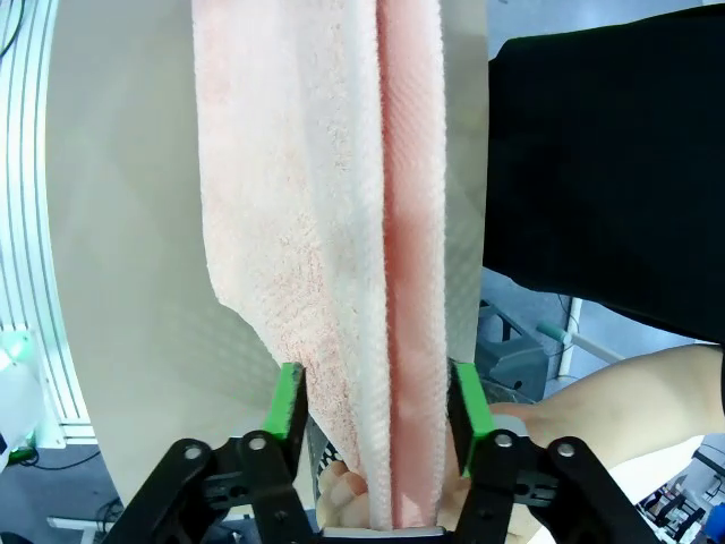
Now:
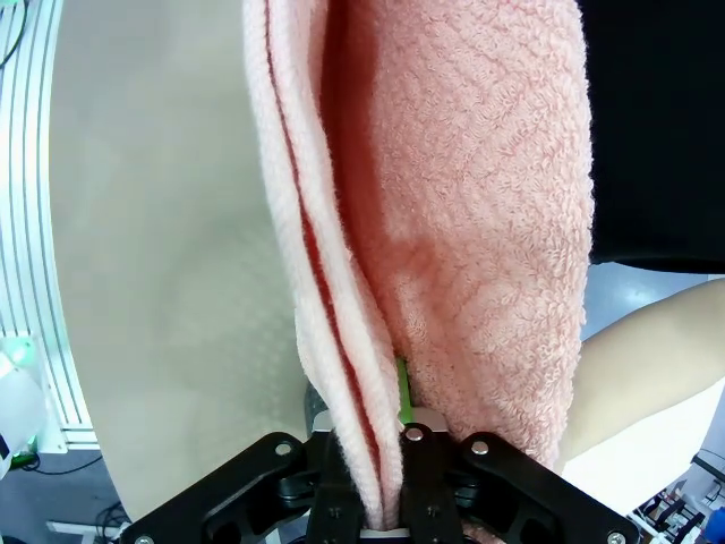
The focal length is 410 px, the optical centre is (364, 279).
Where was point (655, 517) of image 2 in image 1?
[655, 512]
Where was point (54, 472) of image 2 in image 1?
[53, 467]
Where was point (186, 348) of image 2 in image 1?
[183, 342]
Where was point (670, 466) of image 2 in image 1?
[669, 461]
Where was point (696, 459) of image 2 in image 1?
[697, 454]
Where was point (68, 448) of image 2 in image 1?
[66, 443]
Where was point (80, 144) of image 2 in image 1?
[77, 138]
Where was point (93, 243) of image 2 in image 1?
[89, 236]
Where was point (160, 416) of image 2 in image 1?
[157, 410]
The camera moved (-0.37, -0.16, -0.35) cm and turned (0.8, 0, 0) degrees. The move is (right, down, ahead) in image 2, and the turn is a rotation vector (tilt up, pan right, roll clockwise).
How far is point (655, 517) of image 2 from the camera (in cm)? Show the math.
Same point in image 1: (655, 512)
Lens distortion: too large to triangulate
Estimated depth ≈ 250.4 cm
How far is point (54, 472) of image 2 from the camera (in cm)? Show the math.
Same point in image 1: (53, 467)
Lens distortion: too large to triangulate
Estimated depth ≈ 129.4 cm
